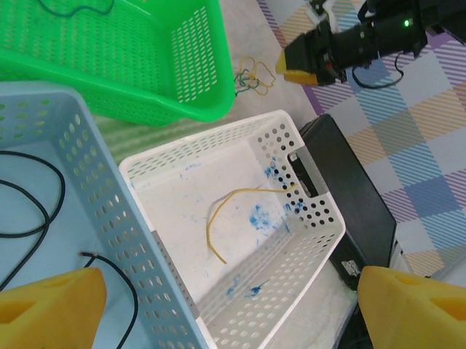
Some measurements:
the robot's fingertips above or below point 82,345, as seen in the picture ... above
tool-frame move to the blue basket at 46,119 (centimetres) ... 15.5 to the left, 1.0 up and 16.8 forward
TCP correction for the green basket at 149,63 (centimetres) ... 11.1 to the left and 3.8 up
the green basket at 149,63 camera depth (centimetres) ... 39.8
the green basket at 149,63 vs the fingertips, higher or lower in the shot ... higher
